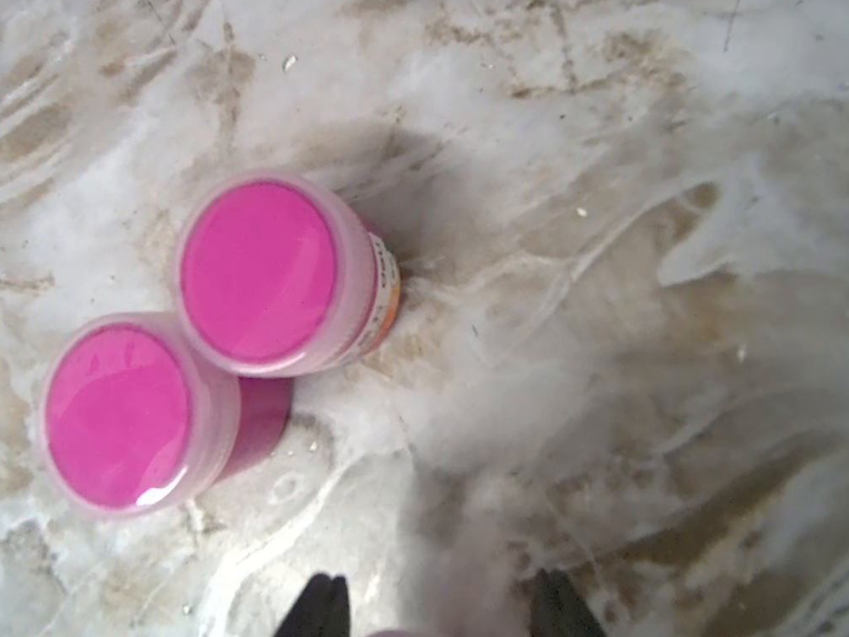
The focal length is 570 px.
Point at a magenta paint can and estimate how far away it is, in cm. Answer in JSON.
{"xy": [151, 423], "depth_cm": 9.7}
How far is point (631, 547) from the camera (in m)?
0.112
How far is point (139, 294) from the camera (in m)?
0.138
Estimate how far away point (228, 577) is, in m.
0.127
